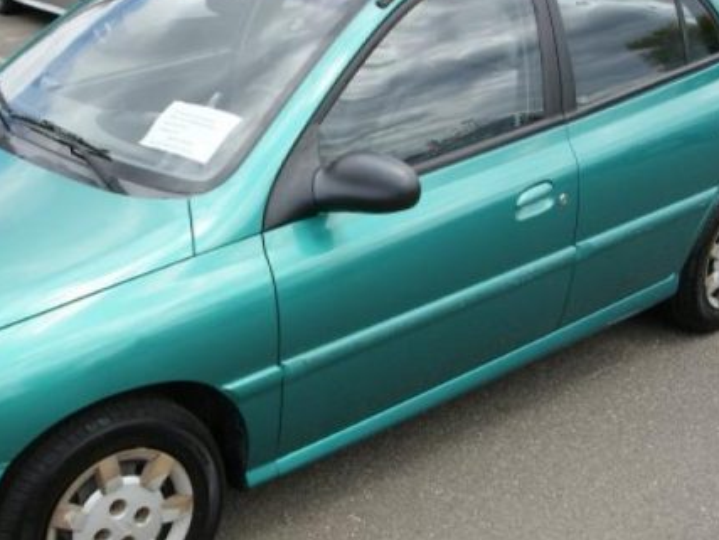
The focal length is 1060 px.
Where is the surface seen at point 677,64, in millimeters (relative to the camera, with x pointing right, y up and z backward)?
(1094, 713, -3822)

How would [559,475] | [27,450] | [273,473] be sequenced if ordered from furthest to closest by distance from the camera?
1. [559,475]
2. [273,473]
3. [27,450]

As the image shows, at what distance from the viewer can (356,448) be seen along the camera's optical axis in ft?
11.3

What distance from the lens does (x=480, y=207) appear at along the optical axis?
3.08 meters

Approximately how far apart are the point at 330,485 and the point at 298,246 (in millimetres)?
920

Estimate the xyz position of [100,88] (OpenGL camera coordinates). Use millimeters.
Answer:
(-792, 558, -3180)

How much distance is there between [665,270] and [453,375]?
1.07 m

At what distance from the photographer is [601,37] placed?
11.7 ft

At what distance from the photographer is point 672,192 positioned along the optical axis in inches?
147

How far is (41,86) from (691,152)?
2.18m

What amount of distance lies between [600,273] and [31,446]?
2.00 m

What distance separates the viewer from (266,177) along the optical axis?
8.81ft

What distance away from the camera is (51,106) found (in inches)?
125

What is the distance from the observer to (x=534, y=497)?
10.7 ft

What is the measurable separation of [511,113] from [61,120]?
53.3 inches

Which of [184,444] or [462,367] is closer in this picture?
[184,444]

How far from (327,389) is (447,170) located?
719 mm

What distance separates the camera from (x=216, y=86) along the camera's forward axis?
9.76ft

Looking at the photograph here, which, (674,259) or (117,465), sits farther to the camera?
(674,259)

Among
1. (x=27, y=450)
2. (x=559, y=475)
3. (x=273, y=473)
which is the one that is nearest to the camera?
(x=27, y=450)

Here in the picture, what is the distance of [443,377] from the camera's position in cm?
322

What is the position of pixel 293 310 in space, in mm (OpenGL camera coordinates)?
(-167, -102, -2675)

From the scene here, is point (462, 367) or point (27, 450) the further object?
point (462, 367)
